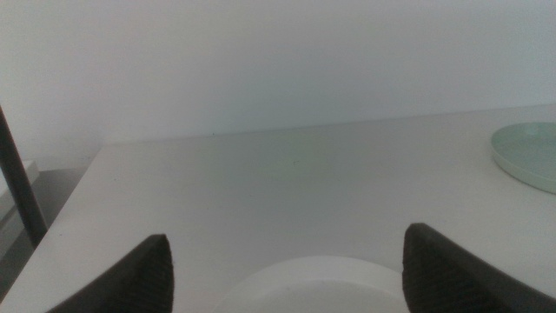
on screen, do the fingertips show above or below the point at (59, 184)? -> below
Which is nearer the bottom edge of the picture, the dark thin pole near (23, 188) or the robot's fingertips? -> the robot's fingertips
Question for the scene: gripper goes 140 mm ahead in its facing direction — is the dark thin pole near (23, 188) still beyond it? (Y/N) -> Y
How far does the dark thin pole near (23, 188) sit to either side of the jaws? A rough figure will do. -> left: 0.27 m
